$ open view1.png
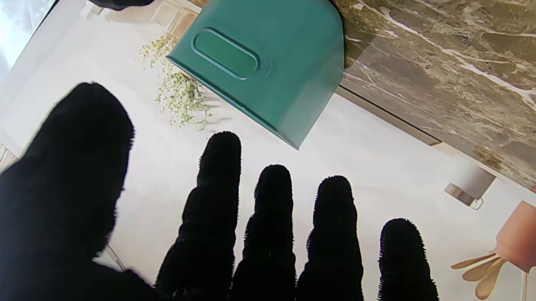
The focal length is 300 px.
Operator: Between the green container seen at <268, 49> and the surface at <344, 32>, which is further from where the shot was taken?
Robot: The surface at <344, 32> is more distant.
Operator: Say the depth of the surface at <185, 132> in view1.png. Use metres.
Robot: Estimated at 0.743 metres.
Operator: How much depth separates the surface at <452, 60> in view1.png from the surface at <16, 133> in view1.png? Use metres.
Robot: 0.629 metres.
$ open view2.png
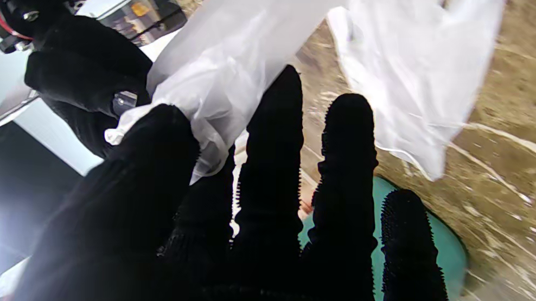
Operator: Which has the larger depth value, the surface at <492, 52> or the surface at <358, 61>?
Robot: The farther one is the surface at <358, 61>.
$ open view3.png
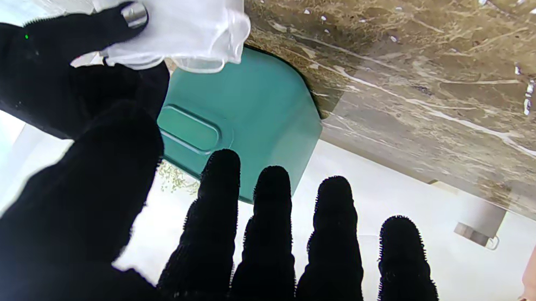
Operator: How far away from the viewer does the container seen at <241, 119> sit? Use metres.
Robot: The container seen at <241, 119> sits about 0.291 metres away.
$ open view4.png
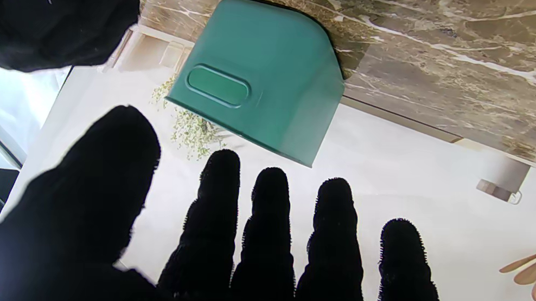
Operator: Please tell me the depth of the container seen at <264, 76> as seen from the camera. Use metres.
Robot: The container seen at <264, 76> sits about 0.305 metres away.
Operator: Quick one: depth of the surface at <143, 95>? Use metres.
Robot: 0.887 metres from the camera.
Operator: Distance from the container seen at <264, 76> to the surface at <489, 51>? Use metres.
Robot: About 0.187 metres.
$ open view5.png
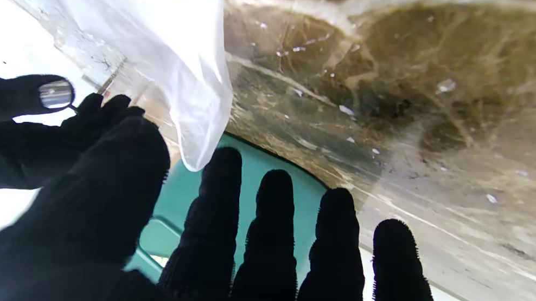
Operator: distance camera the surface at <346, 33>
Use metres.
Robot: About 0.089 metres.
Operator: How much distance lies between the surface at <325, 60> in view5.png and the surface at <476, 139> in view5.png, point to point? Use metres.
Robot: Roughly 0.055 metres in a straight line.
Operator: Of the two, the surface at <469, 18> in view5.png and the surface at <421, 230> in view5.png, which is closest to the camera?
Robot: The surface at <469, 18> in view5.png is closer to the camera.
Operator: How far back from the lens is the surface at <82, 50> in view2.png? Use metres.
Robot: Somewhere near 0.179 metres.
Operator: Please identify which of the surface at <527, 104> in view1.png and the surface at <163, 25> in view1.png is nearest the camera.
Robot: The surface at <527, 104> in view1.png is closer.
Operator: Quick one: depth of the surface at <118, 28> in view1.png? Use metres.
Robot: 0.866 metres, roughly.
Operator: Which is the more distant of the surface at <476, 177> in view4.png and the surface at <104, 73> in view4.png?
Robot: The farther one is the surface at <104, 73> in view4.png.
